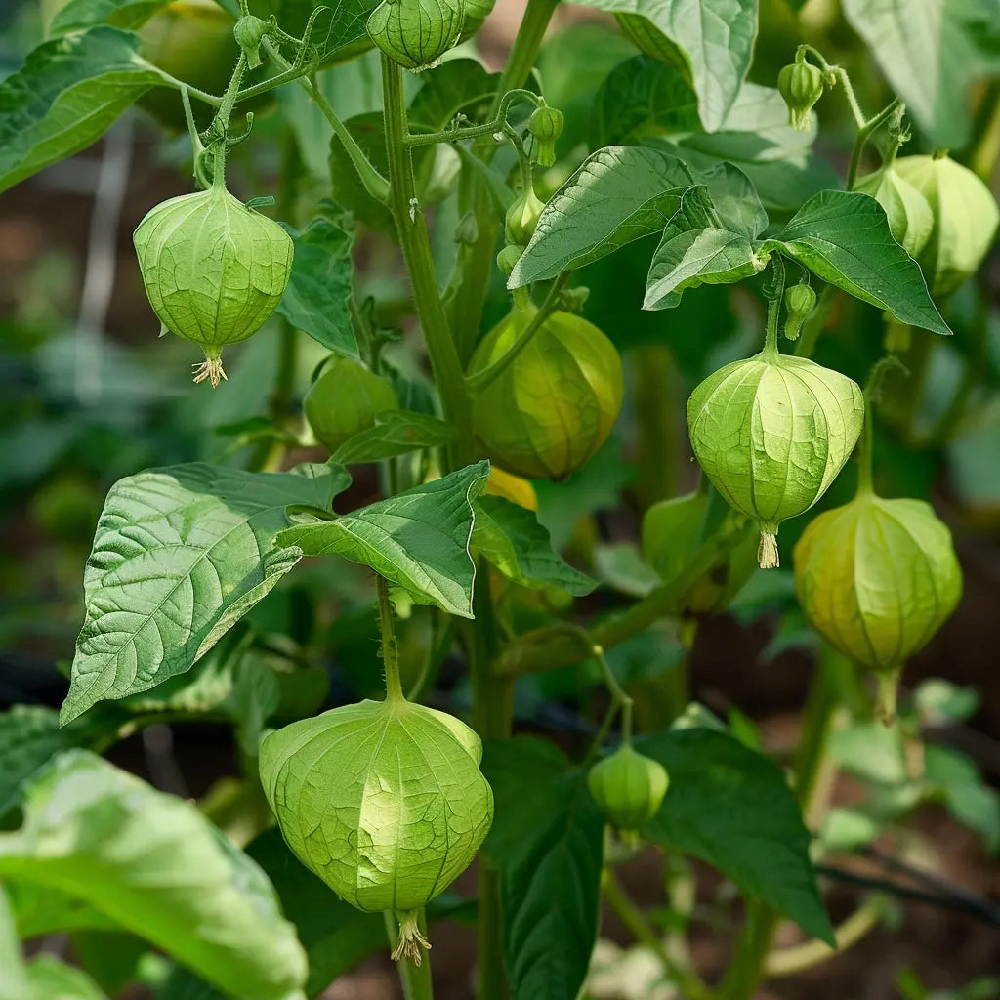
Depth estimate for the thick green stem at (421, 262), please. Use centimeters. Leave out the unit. 43.7
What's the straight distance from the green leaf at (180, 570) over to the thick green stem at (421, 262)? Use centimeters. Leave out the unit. 8.9
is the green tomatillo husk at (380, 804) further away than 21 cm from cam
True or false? True
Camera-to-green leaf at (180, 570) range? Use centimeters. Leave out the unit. 39.4
